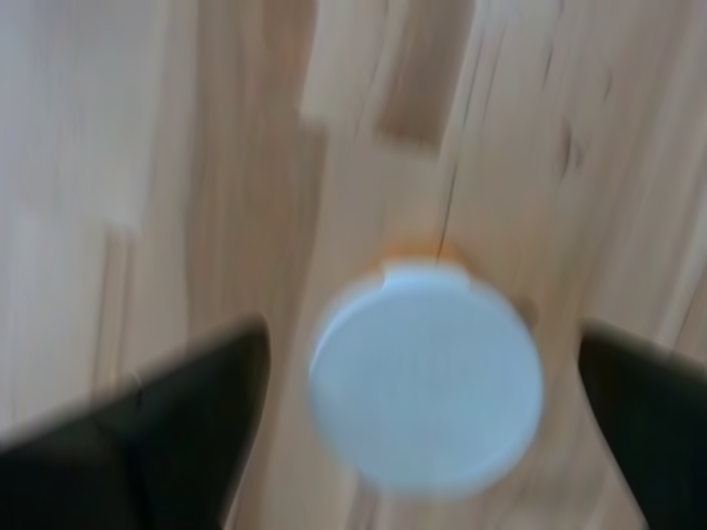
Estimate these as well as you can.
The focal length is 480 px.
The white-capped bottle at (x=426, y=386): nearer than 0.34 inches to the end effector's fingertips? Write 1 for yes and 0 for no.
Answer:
0
